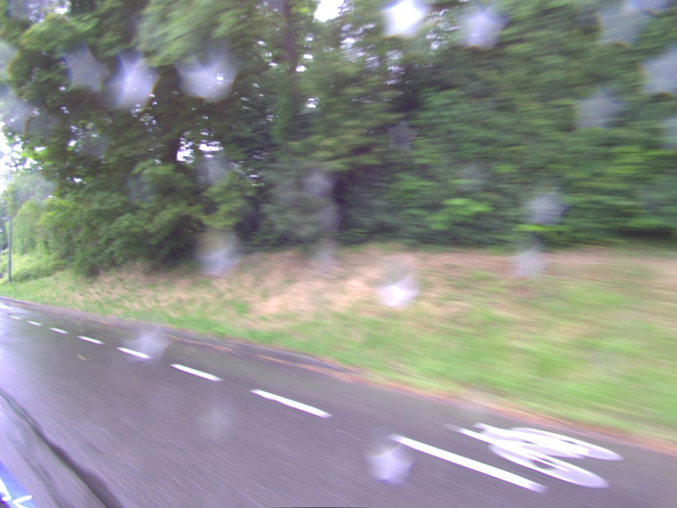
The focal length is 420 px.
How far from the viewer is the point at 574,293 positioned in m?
6.02

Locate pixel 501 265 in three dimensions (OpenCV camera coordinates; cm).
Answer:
(269, 18, 709)

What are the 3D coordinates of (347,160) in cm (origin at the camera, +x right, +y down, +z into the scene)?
(17, -173, 805)

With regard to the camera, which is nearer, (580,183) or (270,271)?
(580,183)

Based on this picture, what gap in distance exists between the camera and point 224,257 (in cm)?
1256

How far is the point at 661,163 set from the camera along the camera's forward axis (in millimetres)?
5967

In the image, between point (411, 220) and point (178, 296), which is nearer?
point (411, 220)

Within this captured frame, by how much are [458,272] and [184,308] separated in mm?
6445

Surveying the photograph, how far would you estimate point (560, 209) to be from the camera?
688 centimetres

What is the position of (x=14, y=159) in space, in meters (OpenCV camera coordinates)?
(-14.76, -4.19, 18.67)

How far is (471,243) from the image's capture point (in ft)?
26.1

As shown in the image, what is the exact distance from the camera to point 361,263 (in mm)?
8790

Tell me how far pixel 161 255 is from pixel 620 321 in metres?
14.1

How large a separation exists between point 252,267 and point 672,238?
28.6 ft

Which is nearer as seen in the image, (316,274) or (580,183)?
(580,183)

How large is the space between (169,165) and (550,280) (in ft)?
29.6

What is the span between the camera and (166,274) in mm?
13845

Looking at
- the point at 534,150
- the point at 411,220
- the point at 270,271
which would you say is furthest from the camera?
the point at 270,271

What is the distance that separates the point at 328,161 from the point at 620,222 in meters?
4.82

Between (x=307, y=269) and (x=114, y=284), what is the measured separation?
8980mm

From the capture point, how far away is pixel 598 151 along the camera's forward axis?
6.42 metres

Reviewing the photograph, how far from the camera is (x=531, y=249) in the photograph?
715 centimetres

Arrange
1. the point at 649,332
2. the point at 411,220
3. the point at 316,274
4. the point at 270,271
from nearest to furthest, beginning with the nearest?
the point at 649,332 < the point at 411,220 < the point at 316,274 < the point at 270,271
